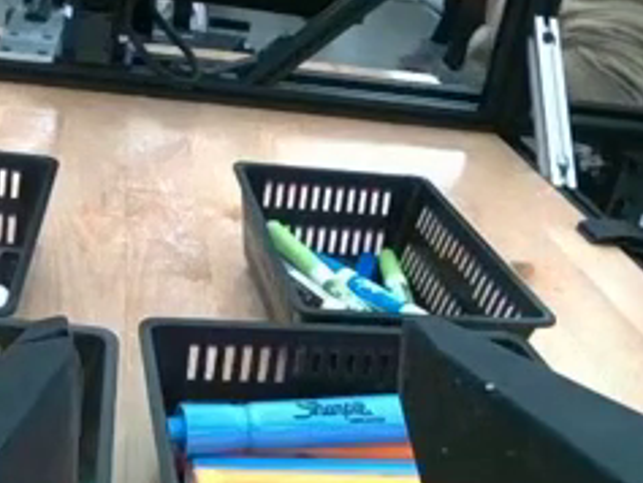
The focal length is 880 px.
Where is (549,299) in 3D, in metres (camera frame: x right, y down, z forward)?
(0.122, 0.032, 0.524)

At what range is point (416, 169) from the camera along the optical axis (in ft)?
2.201

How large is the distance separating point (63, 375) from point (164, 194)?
18.42 inches

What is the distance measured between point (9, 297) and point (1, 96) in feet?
1.164

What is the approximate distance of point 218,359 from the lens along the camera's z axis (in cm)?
33.4

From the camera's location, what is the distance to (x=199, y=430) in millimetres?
308

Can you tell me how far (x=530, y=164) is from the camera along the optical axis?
733 mm

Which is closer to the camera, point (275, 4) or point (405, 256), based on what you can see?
point (405, 256)

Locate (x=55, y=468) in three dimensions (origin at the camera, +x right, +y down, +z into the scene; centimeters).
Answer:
(-2.7, 2.3, 8.6)

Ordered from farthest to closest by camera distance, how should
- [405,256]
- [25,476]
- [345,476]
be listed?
[405,256] → [345,476] → [25,476]

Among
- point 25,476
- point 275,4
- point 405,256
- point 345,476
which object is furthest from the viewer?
point 275,4

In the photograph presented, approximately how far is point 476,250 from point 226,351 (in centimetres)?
15.7

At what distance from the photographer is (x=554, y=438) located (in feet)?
0.256

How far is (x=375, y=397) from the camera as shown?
33.7 cm

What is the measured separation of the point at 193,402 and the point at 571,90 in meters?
0.615

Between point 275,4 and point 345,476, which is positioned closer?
point 345,476

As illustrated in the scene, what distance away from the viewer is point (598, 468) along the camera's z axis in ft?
0.237

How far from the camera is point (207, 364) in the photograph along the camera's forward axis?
33.3cm

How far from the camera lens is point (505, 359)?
0.096m

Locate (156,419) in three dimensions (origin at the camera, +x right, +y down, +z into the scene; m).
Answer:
(-0.054, 0.058, 0.283)

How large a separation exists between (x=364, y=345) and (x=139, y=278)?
153 millimetres

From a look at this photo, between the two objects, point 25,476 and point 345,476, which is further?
point 345,476

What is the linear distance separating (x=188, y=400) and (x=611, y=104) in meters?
0.604
